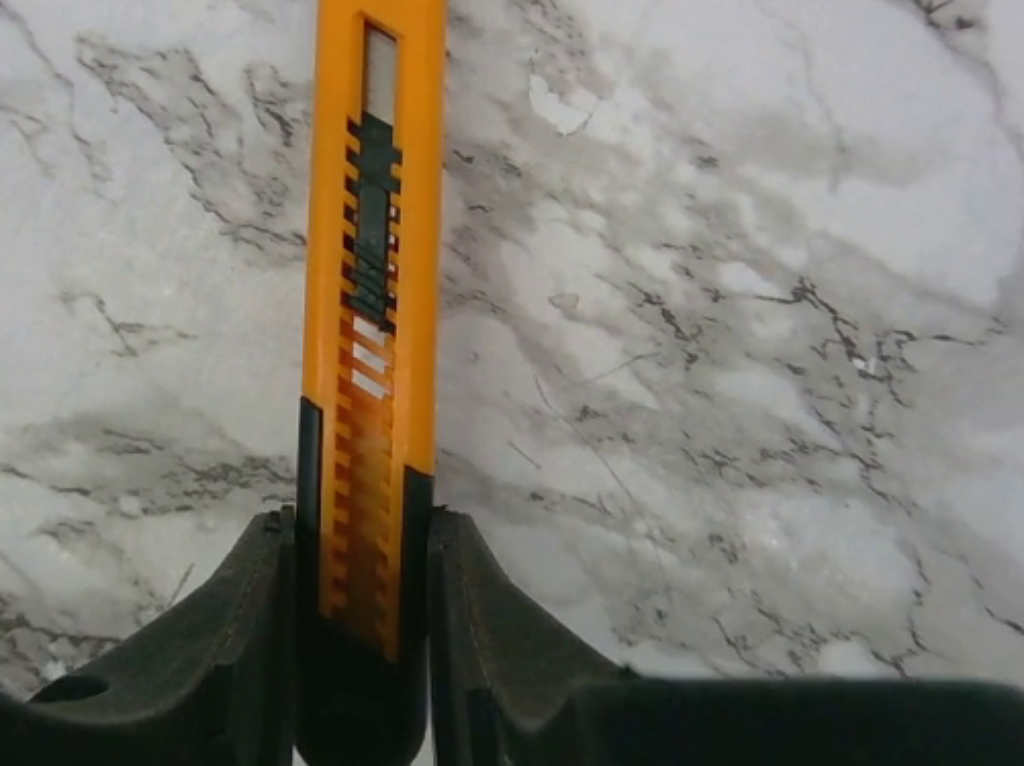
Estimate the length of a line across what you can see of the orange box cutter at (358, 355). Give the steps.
Physical size ≈ 2.2 cm
Edges: (305, 353), (433, 358)
Apparent size = sqrt((433 - 305)^2 + (358 - 353)^2) = 128 px
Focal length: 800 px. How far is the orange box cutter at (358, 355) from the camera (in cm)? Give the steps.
Depth = focal length * physical size / apparent size = 800 * 2.2 / 128 = 13.8 cm
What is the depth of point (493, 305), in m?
0.183
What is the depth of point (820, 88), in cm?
17.5
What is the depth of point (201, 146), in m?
0.186
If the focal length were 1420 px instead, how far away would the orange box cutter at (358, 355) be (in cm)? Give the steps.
Depth = focal length * physical size / apparent size = 1420 * 2.2 / 128 = 24.4 cm
